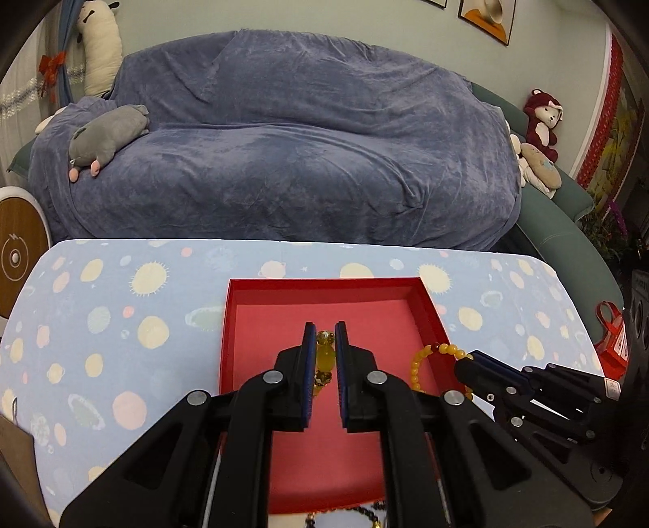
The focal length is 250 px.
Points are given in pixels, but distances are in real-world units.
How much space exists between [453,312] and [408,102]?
1111mm

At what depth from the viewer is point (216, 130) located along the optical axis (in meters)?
0.877

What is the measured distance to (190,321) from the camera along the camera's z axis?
0.274 meters

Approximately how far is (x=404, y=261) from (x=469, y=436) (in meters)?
0.378

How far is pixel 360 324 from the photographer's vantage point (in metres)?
0.308

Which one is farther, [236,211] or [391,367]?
[236,211]

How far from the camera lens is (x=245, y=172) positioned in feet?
2.299

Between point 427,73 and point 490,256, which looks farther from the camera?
point 427,73

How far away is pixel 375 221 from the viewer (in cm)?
87.1

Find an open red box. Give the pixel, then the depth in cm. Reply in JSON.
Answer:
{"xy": [324, 284], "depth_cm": 29.6}

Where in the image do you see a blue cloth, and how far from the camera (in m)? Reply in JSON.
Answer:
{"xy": [121, 325], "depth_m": 0.242}

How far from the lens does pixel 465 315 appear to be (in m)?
0.342

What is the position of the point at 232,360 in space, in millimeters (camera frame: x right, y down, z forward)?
(-100, 103, 241)

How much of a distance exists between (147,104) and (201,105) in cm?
33.2

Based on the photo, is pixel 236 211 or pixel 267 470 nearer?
pixel 267 470

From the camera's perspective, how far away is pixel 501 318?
0.347m

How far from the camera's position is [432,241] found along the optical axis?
3.133ft

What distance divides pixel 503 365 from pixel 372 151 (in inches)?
34.36

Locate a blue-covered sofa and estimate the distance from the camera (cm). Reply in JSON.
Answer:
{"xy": [283, 154], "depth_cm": 74.6}

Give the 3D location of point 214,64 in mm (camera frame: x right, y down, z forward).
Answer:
(-534, -961, 827)
